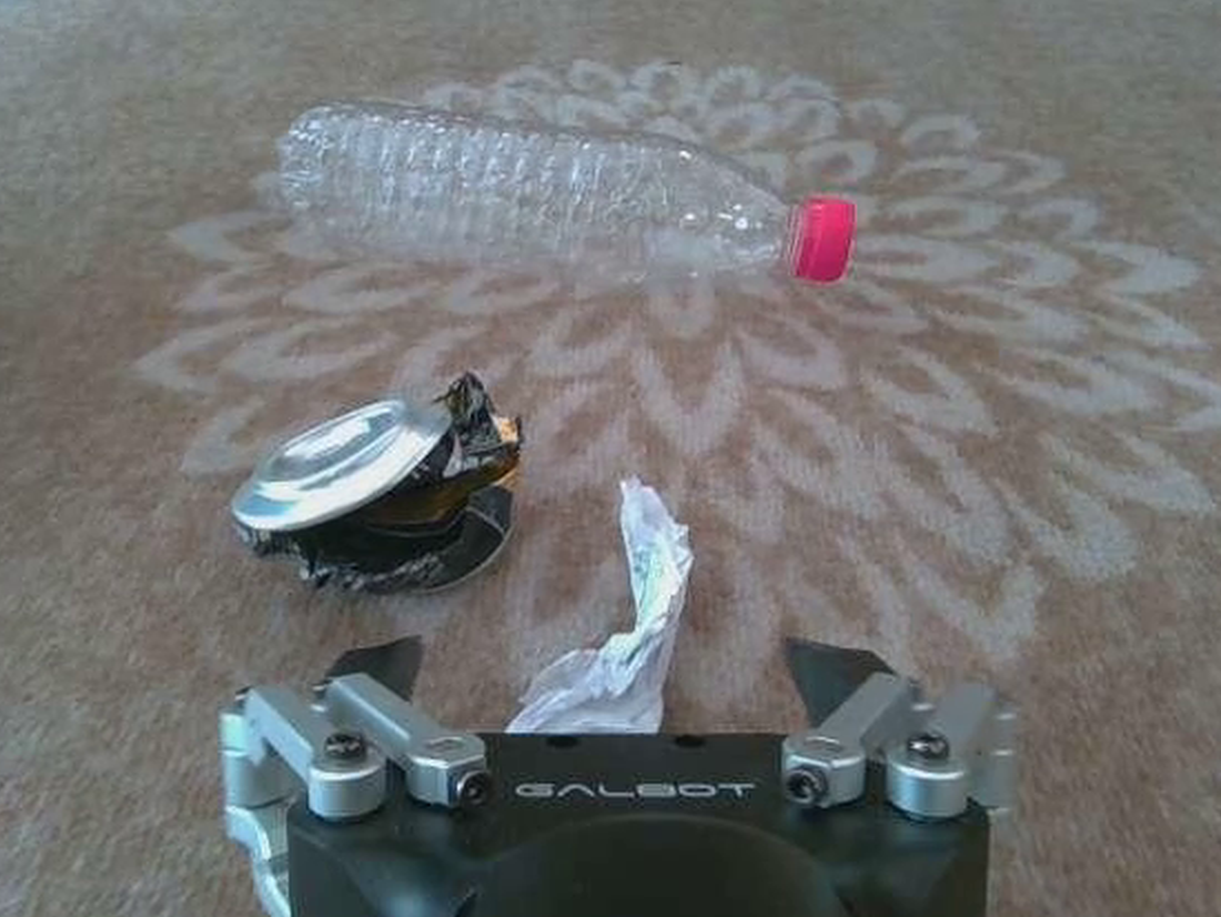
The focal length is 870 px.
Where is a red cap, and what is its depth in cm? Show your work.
Position in the image: (826, 218)
Edges: (818, 280), (830, 199)
Span in the image = sqrt((830 - 818)^2 + (280 - 199)^2) = 82 px
Physical span ≈ 3.1 cm
Depth = focal length * physical span / span in the image = 870 * 3.1 / 82 = 32.9 cm
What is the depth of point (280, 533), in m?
0.233
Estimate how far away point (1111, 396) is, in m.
0.329
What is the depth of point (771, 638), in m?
0.251
